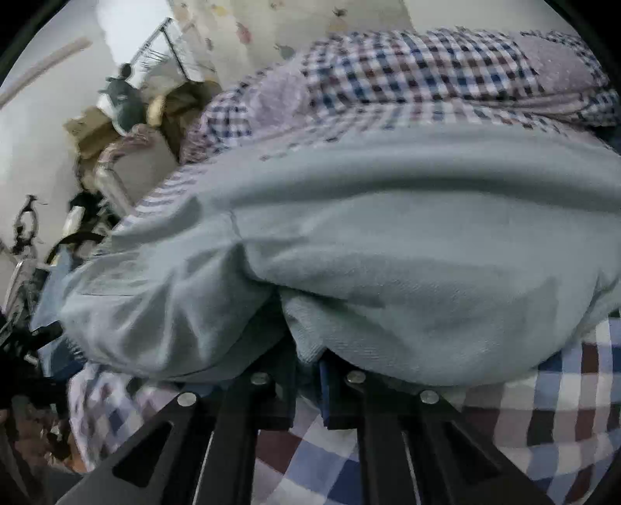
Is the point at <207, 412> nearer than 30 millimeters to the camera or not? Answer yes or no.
no
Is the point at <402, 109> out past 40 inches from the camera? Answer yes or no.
no
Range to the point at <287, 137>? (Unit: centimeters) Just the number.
53.9
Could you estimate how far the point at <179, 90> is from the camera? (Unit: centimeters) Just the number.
94.7
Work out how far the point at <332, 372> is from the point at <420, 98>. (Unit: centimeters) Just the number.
64.8
